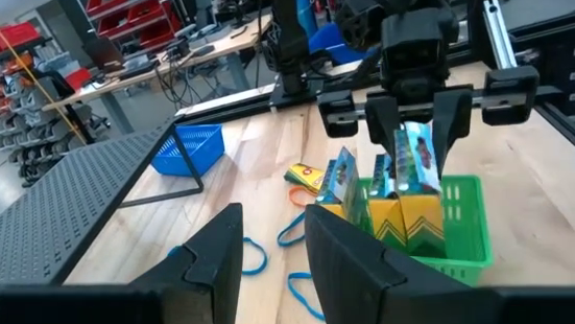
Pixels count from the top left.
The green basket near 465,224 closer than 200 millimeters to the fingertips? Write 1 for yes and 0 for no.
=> 0
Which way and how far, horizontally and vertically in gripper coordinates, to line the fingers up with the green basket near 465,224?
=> right by 210 millimeters / down by 116 millimeters
